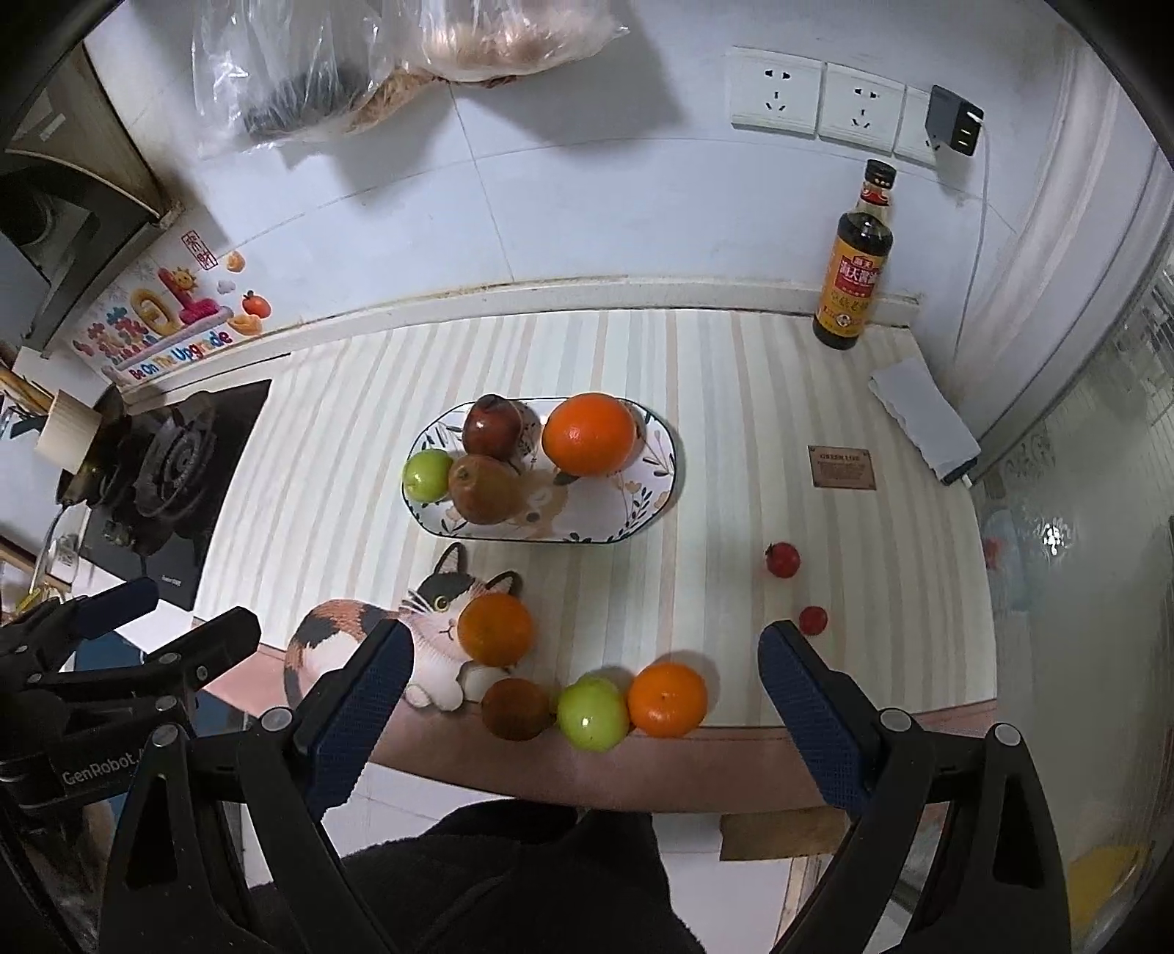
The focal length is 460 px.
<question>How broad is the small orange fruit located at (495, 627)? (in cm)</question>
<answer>6.4 cm</answer>
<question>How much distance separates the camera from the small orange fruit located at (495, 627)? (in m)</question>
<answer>The camera is 0.355 m from the small orange fruit located at (495, 627).</answer>
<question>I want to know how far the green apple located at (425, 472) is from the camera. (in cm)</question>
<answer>It's 41.8 cm away.</answer>
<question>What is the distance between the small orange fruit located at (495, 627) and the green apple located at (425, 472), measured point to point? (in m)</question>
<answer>roughly 0.165 m</answer>
